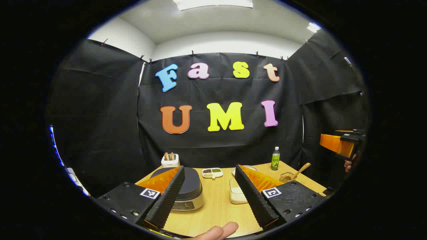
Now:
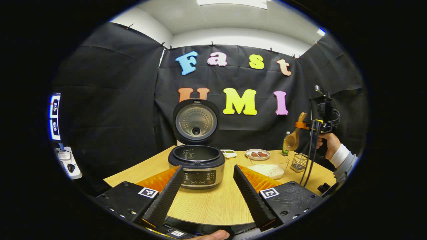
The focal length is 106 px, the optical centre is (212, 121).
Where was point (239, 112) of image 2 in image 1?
[224, 128]
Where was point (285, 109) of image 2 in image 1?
[275, 119]
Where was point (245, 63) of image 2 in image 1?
[229, 73]
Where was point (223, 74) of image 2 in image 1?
[205, 88]
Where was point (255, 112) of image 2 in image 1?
[242, 127]
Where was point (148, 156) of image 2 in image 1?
[140, 175]
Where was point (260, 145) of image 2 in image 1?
[249, 160]
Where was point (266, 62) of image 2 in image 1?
[251, 69]
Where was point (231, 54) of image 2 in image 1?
[213, 64]
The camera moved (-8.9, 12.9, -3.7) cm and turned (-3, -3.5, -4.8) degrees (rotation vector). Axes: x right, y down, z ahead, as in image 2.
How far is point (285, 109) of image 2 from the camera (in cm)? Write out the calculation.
Same point in image 1: (275, 119)
Lens distortion: too large to triangulate
Depth: about 89.0 cm
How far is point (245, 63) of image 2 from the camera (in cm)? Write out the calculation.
Same point in image 1: (229, 73)
Lens distortion: too large to triangulate
Depth: about 93.5 cm
